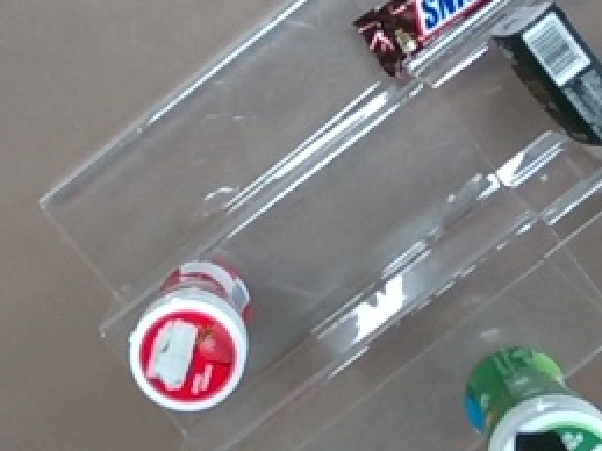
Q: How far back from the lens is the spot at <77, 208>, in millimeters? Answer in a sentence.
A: The distance between the lens and the spot at <77, 208> is 587 mm.
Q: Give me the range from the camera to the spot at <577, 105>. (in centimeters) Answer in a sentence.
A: The z-distance from the camera to the spot at <577, 105> is 42 cm.
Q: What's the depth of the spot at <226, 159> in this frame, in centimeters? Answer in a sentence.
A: Seen from the camera, the spot at <226, 159> lies at a depth of 58 cm.
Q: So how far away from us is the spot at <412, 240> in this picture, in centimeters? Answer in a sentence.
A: The z-distance from the camera to the spot at <412, 240> is 59 cm.
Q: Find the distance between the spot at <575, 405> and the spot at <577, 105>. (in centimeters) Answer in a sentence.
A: The spot at <577, 105> lies at a distance from the spot at <575, 405> of about 14 cm.
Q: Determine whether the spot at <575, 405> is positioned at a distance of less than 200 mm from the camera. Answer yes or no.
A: No
